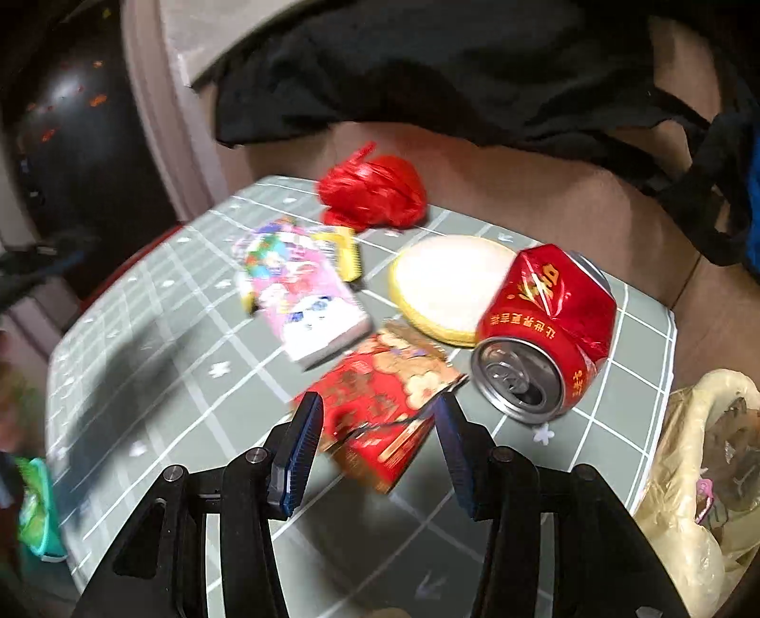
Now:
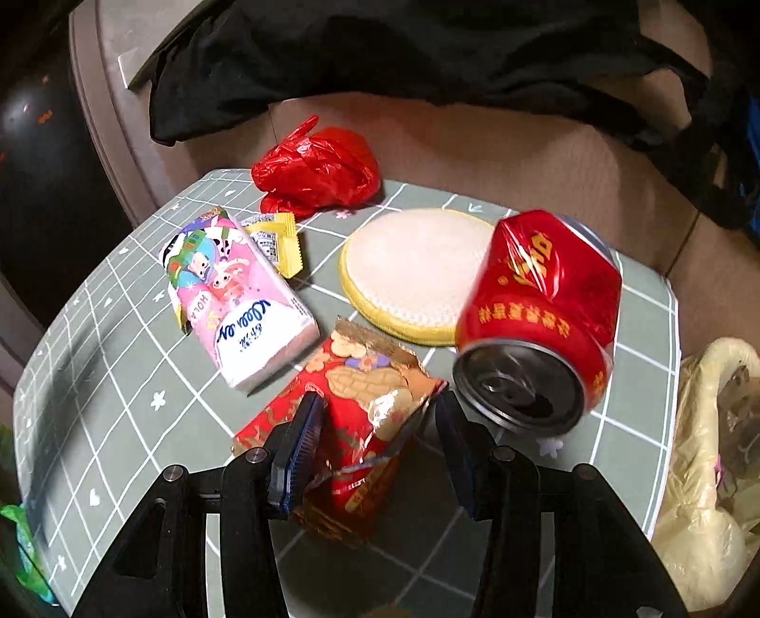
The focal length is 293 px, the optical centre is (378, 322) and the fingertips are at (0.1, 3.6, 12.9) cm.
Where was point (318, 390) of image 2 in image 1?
[366, 368]
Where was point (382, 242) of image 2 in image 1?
[425, 260]
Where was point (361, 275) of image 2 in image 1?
[406, 285]
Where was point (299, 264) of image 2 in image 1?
[356, 271]
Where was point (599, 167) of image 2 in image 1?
[615, 208]
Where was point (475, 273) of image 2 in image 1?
[495, 290]
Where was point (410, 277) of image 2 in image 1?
[445, 291]
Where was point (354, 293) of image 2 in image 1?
[398, 299]
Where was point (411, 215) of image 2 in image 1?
[451, 239]
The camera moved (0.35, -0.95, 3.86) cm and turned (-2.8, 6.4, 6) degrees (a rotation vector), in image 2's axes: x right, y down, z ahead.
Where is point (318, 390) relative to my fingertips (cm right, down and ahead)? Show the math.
Same point in image 1: (366, 368)
Lens distortion: small
Without the rotation = (366, 368) rotated by (2.8, -6.4, -6) degrees = (337, 357)
Parallax in y = 357 - 390 = -33 px
Pixels from centre = 357 - 322 = 35 px
Depth = (focal length * move down - pixels from centre * move ahead) / parallax = (293 * (-0.95) - 35 * 3.86) / (-33) = (-278.35 - 135.1) / (-33) = -413.45 / (-33) = 12.5 cm
Right of the camera = (x - centre x) * depth / focal length = (318 - 378) * 12.5 / 293 = -2.6 cm
Down from the camera = (y - centre y) * depth / focal length = (390 - 322) * 12.5 / 293 = 2.9 cm
Offset = (right, down, depth) - fingertips = (-2.6, 2.9, 12.5) - (0.1, 3.6, 12.9) = (-2.7, -0.7, -0.4) cm
If I closed now, would that point be between the fingertips? maybe
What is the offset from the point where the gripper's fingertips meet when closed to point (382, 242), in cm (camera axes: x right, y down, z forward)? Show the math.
Same point in image 1: (425, 260)
Lens distortion: small
Without the rotation = (425, 260) rotated by (2.8, -6.4, -6) degrees = (385, 243)
Parallax in x = 385 - 382 = 3 px, too small to triangulate
Depth by eye ~ 16.9 cm
Right of the camera ~ 0.2 cm
Down from the camera ~ -4.8 cm
Offset = (right, down, depth) - fingertips = (0.2, -4.8, 16.9) - (0.1, 3.6, 12.9) = (0.1, -8.4, 4.0) cm
If I closed now, would that point be between the fingertips? no
